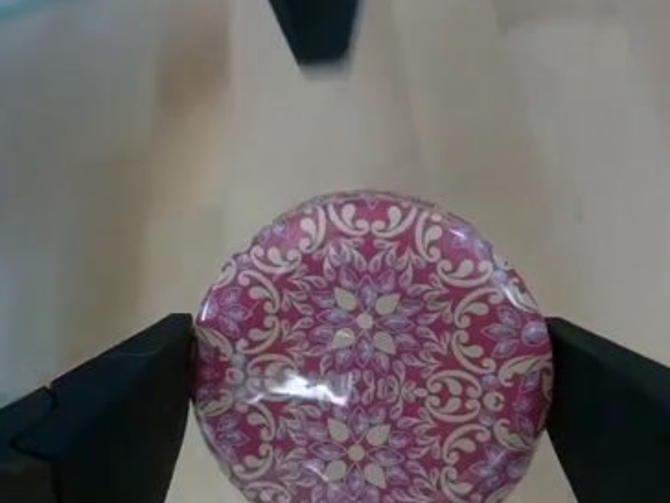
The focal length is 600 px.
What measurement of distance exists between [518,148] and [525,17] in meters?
0.070

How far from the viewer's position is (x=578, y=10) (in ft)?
0.890

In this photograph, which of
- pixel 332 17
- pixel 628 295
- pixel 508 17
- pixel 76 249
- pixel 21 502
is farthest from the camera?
pixel 76 249

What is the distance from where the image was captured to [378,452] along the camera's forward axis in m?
0.106

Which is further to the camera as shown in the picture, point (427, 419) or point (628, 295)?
point (628, 295)

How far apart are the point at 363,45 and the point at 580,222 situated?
0.140m

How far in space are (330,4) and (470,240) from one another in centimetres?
6.7

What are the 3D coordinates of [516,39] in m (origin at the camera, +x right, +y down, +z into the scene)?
(0.083, -0.097, 0.275)

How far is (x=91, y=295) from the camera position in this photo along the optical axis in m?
0.296

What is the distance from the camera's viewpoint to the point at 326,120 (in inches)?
11.45

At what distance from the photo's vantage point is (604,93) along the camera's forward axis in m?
0.253

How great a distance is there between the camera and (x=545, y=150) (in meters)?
0.251

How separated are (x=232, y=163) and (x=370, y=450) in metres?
0.217

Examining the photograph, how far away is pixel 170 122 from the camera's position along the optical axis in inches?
12.76

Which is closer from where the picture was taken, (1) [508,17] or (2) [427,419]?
(2) [427,419]

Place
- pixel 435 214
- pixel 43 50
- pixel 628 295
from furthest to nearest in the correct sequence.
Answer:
1. pixel 43 50
2. pixel 628 295
3. pixel 435 214

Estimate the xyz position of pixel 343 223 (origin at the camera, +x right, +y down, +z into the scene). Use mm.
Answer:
(1, -5, 103)

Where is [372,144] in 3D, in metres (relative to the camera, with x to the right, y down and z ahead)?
(0.017, -0.050, 0.278)

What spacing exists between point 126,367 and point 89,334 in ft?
0.748

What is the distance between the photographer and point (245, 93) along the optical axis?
0.314 metres

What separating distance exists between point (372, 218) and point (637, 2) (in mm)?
230

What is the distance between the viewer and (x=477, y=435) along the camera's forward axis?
0.104 metres

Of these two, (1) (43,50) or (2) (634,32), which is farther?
(1) (43,50)
